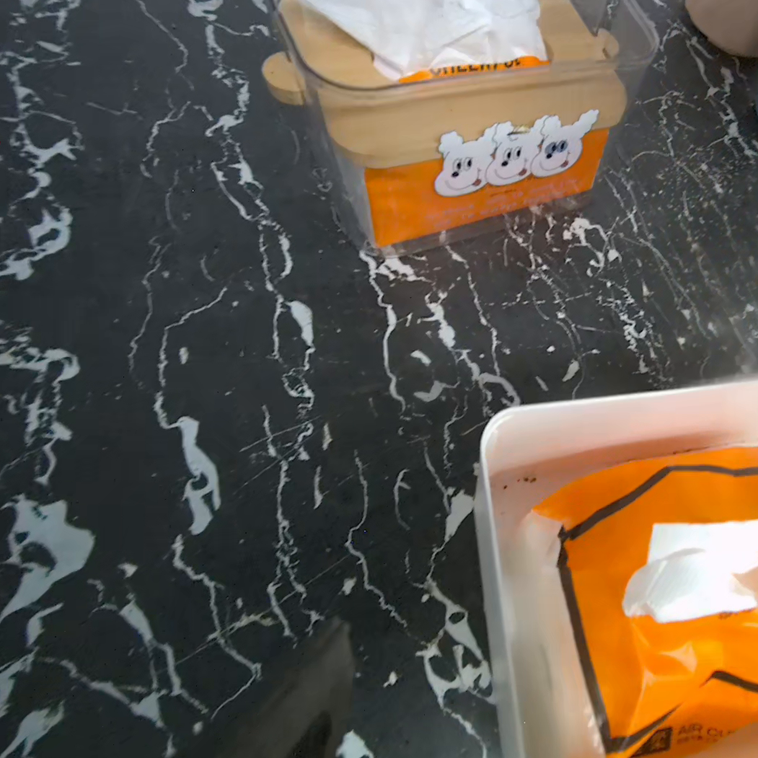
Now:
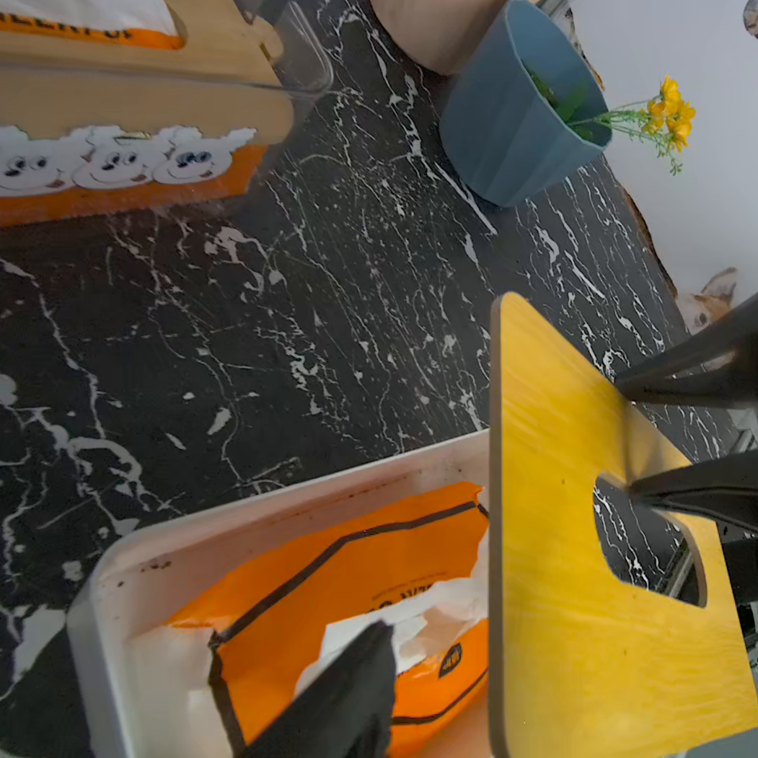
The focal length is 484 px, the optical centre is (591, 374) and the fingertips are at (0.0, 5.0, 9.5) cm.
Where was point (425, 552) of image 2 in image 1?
[753, 502]
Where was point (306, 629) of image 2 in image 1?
[635, 543]
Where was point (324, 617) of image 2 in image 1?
[650, 535]
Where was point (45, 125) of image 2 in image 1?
[471, 132]
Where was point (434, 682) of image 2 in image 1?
out of view
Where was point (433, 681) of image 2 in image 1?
out of view
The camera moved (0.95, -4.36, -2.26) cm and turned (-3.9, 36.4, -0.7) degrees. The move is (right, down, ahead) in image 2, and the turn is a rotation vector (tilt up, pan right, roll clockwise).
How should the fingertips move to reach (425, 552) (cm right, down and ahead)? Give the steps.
Match in image 1: (753, 502)
Lens distortion: small
Without the rotation = (753, 502) rotated by (3.9, -36.4, 0.7) degrees = (433, 466)
Shift in y = 466 − 552 = -86 px
Pixels from centre = 466 − 374 = 92 px
Depth = (focal length × move down − pixels from centre × move ahead) / shift = (484 × (-4.36) − 92 × (-2.26)) / (-86) = (-2110.24 − (-207.92)) / (-86) = -1902.32 / (-86) = 22.1 cm
Right of the camera ≈ -7.5 cm
Down from the camera ≈ 7.6 cm
Offset = (right, down, depth) − fingertips = (-7.5, 7.6, 22.1) − (0.0, 5.0, 9.5) = (-7.5, 2.6, 12.6) cm
Between the fingers? no
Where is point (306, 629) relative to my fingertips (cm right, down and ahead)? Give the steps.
Match in image 1: (635, 543)
Lens distortion: small
Without the rotation = (635, 543) rotated by (3.9, -36.4, 0.7) degrees = (298, 529)
Shift in y = 529 − 629 = -100 px
Pixels from centre = 529 − 374 = 155 px
Depth = (focal length × move down − pixels from centre × move ahead) / shift = (484 × (-4.36) − 155 × (-2.26)) / (-100) = (-2110.24 − (-350.3)) / (-100) = -1759.94 / (-100) = 17.6 cm
Right of the camera ≈ -10.4 cm
Down from the camera ≈ 8.7 cm
Offset = (right, down, depth) − fingertips = (-10.4, 8.7, 17.6) − (0.0, 5.0, 9.5) = (-10.4, 3.7, 8.1) cm
Between the fingers? no
